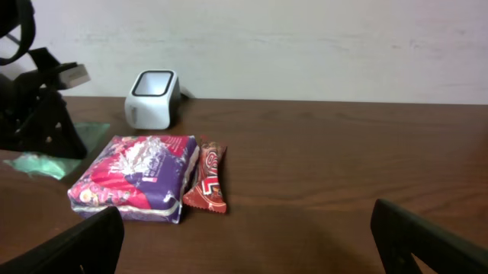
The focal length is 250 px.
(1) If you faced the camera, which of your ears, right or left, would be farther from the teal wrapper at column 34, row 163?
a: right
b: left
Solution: b
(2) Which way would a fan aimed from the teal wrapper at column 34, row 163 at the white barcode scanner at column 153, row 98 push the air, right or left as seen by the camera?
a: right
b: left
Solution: a
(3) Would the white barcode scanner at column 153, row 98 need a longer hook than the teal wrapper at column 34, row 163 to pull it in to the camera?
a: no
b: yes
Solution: b
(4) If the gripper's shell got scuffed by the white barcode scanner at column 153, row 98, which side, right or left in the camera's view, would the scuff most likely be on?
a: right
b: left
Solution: b
